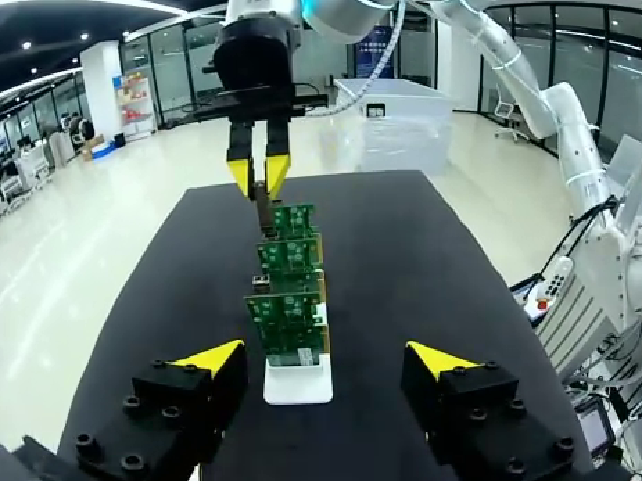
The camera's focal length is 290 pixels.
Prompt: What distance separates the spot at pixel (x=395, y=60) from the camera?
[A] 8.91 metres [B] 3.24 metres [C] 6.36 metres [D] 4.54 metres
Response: [D]

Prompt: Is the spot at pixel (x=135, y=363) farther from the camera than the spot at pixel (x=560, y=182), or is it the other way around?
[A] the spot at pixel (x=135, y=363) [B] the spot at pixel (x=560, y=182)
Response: [B]

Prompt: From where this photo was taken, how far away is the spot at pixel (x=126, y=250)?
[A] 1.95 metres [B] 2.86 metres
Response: [A]

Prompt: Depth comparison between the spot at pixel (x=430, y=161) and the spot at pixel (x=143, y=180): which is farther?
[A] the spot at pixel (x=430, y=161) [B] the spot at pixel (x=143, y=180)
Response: [B]

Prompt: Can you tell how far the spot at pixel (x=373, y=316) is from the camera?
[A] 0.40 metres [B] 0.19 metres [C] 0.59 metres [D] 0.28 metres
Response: [A]

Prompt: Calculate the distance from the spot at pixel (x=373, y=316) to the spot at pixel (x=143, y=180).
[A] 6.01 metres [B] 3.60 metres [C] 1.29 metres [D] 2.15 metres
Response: [B]

